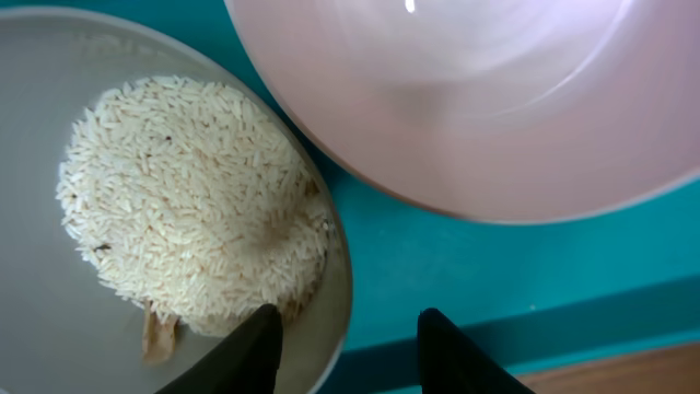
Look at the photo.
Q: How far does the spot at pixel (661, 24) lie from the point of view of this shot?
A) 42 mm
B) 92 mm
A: B
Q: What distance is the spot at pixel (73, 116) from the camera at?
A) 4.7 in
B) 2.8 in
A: A
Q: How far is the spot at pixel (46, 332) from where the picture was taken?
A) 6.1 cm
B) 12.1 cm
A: B
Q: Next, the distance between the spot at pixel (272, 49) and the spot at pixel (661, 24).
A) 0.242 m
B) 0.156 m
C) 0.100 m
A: C
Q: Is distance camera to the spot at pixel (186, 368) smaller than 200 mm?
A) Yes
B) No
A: A
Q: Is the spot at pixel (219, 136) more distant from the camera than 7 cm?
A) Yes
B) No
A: A
